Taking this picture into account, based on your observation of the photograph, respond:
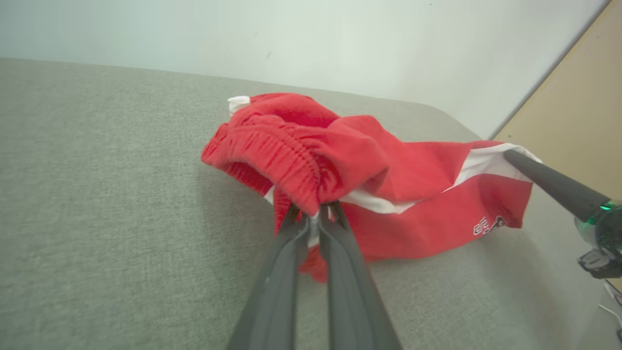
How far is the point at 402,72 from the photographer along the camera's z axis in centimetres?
69.1

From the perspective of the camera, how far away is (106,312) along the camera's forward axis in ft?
0.360

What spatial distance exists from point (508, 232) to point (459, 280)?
5.82 inches

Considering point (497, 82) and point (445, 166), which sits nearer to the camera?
point (445, 166)

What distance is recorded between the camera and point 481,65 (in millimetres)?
810

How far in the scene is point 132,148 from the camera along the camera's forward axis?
180 mm

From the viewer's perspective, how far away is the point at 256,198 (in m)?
0.186

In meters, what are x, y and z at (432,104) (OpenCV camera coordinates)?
(0.445, -0.299, 0.843)

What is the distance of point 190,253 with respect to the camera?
14.1cm

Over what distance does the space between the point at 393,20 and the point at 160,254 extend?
0.696m

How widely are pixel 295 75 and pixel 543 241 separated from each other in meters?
0.561

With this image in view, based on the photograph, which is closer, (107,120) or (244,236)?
(244,236)

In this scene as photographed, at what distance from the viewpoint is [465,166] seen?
0.234 meters

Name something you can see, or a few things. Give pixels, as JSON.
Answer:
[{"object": "tan panel", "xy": [578, 112]}]

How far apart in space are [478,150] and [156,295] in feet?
0.950

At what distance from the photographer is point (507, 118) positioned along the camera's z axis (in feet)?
3.769

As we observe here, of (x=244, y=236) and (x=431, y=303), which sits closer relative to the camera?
(x=244, y=236)

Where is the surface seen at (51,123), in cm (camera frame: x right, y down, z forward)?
(-20.4, -4.9, 17.2)
